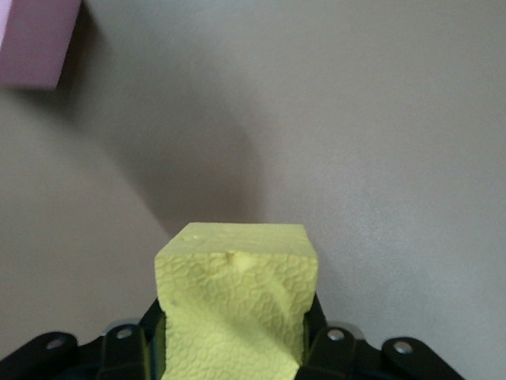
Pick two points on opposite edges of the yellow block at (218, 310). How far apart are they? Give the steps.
Actual size ~ 5.1 cm
Opposite edges: (164, 310), (307, 310)
Size in pixels = 307 - 164 = 143 px
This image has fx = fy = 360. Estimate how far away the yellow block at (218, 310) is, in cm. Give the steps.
Depth = focal length * actual size / size in pixels = 360 * 5.1 / 143 = 12.8 cm
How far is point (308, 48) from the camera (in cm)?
22.7
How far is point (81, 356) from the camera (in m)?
0.11
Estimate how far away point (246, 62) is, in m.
0.23
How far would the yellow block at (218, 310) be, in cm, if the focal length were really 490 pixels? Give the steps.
Depth = focal length * actual size / size in pixels = 490 * 5.1 / 143 = 17.5 cm
